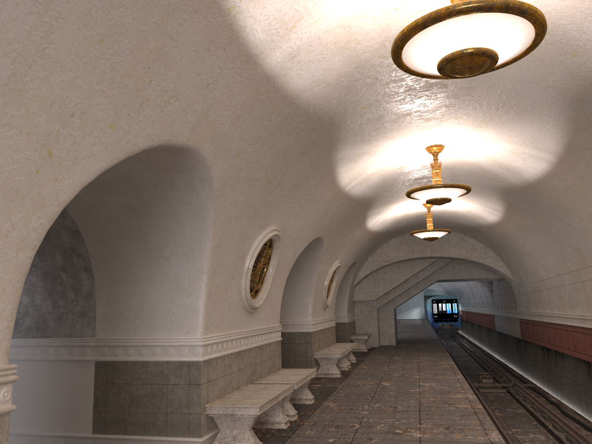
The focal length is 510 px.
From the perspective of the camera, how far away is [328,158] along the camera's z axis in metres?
7.05

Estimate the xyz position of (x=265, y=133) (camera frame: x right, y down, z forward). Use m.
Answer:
(-0.31, -0.90, 5.21)

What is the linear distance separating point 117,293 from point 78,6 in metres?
3.83

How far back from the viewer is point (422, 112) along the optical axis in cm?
672

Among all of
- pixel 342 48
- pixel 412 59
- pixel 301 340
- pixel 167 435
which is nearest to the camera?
pixel 412 59

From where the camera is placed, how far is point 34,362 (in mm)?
5942

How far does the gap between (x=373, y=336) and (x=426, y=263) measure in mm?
3382

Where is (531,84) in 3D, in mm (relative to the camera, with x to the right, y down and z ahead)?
(2587, -1514, 5631)

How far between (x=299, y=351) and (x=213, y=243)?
6.38 m

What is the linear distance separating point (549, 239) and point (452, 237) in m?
6.38

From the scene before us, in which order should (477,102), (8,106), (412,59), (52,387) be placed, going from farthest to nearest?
(477,102), (52,387), (412,59), (8,106)

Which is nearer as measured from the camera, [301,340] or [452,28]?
[452,28]

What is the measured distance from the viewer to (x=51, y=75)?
2725 millimetres

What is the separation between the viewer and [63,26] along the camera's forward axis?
2.62 m

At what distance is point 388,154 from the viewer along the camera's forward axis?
817 cm

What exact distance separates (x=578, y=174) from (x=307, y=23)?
5.21m

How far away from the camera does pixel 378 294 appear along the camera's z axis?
18365mm

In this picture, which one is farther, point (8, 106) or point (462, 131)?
point (462, 131)

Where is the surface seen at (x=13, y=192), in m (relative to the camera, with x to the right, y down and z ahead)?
(-1.55, -0.16, 2.81)

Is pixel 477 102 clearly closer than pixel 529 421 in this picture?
Yes

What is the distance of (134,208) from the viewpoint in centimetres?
534

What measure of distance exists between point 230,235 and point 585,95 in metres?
4.12

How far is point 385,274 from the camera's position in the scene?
1840 centimetres
